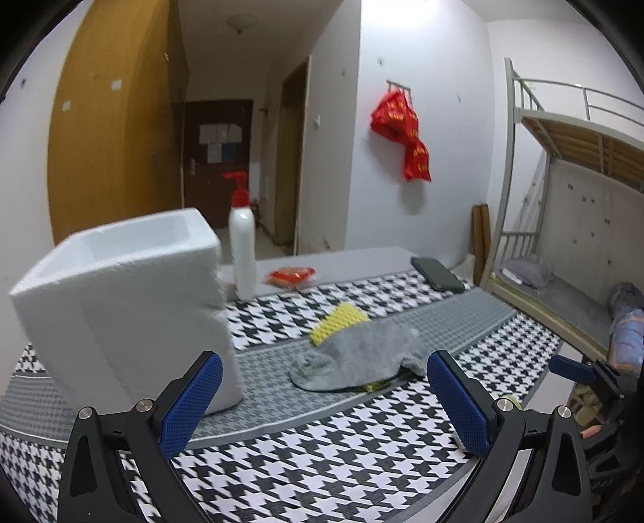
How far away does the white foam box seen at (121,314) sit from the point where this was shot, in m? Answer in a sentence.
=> I'd estimate 0.12 metres.
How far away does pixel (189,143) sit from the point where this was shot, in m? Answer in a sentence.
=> I'd estimate 2.79 metres.
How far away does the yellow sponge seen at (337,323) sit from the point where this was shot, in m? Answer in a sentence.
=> I'd estimate 0.30 metres.
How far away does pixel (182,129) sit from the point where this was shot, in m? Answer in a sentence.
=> I'd estimate 2.63 metres.
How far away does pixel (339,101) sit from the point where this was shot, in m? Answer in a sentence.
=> I'd estimate 1.28 metres.
